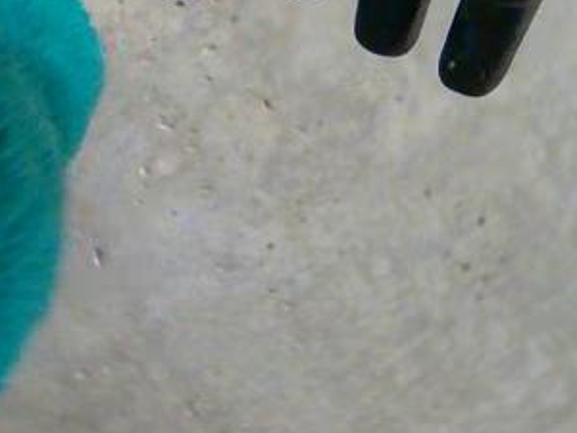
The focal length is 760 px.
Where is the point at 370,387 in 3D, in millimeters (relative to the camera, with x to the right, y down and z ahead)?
(68, 147, 664)

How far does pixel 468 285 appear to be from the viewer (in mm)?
628

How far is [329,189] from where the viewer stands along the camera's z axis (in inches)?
22.56

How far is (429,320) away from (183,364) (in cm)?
20.4

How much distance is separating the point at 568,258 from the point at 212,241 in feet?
0.91

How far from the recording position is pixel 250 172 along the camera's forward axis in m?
0.56

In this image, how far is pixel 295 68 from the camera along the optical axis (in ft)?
1.73

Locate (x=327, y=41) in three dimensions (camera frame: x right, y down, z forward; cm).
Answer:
(2.4, -11.5, 52.2)

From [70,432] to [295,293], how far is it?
24.3 cm

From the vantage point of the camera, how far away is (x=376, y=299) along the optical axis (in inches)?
24.53

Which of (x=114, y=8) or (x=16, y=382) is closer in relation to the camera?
(x=114, y=8)

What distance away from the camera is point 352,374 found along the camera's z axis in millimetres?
655

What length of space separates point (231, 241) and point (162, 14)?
177 mm

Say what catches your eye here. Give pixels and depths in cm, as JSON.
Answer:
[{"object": "floor", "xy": [356, 387], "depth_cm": 66.2}]

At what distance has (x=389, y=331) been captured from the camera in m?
0.64

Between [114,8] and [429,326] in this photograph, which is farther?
[429,326]

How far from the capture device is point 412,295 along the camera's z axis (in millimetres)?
625
